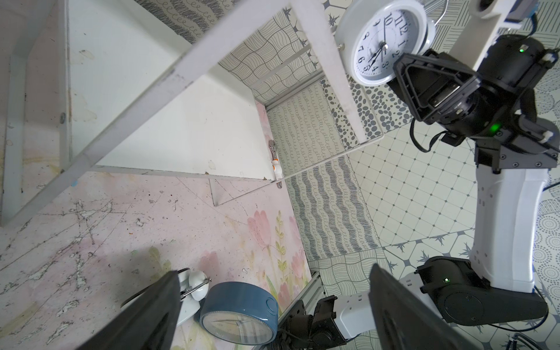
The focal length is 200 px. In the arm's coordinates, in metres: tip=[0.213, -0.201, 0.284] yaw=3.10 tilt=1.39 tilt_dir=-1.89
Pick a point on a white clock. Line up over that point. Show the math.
White clock: at (382, 28)
Going straight down, the gripper lands at: (62, 331)
Error right in the image ≈ 0.018 m
Error up in the image ≈ 0.209 m
Image right, in the arm's axes = (cos(yaw), sin(yaw)) = (cos(3.10), sin(3.10)) = (-0.999, 0.042)
Image up, in the arm's axes = (-sin(yaw), cos(yaw)) = (-0.042, -0.999)
Move = error right · image right + error up · image up = 0.018 · (-0.999, 0.042) + 0.209 · (-0.042, -0.999) = (-0.027, -0.208) m
New position = tip + move = (0.213, -0.201) + (-0.027, -0.208) = (0.186, -0.409) m
Distance to move = √((-0.027)² + (-0.208)²) = 0.210 m
Lined up before the move (within 0.02 m)? 0.210 ≥ 0.02, so no
